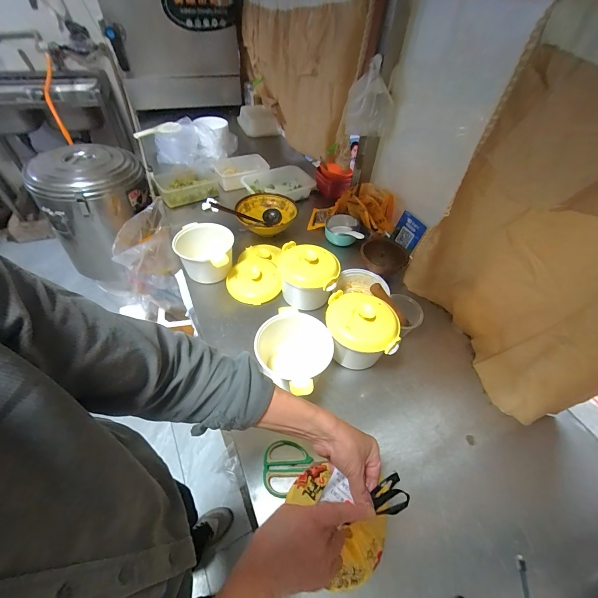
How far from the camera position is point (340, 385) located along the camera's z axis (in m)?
0.731

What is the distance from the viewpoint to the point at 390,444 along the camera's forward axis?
64.5 cm

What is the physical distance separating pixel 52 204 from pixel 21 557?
140.1 centimetres

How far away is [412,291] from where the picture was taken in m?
0.950

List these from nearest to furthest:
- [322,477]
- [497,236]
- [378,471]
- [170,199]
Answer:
[378,471]
[322,477]
[497,236]
[170,199]

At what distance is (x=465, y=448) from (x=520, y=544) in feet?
0.547

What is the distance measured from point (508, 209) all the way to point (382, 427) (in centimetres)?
57.3

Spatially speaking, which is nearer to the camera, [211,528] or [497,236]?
[497,236]

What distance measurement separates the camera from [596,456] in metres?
0.657

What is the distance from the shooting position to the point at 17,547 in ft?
0.595

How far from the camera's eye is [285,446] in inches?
24.43

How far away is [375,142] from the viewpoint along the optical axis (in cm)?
101.0

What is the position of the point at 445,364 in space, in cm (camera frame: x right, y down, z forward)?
(39.4, 17.6, 79.5)

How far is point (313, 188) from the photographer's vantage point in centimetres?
135.9

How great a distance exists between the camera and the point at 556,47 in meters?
0.524

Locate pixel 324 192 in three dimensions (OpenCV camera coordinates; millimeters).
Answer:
(115, -486, 1347)

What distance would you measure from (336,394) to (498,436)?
37.1 cm

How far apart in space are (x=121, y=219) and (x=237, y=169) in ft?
1.855

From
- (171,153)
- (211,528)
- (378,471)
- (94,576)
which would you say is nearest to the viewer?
(94,576)

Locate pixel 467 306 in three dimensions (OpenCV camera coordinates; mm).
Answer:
(482, 23, 846)

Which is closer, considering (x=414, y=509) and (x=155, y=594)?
(x=155, y=594)

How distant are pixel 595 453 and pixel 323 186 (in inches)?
48.13

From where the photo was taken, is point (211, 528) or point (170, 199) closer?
point (211, 528)
